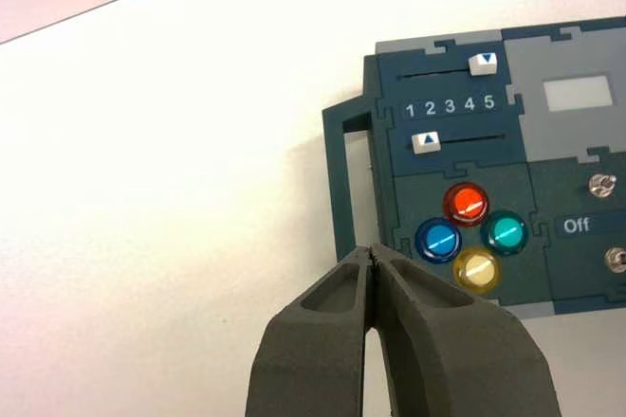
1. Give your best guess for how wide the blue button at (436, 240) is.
Roughly 3 cm.
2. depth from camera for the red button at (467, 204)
Estimated at 29 cm.
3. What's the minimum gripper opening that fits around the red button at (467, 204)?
3 cm
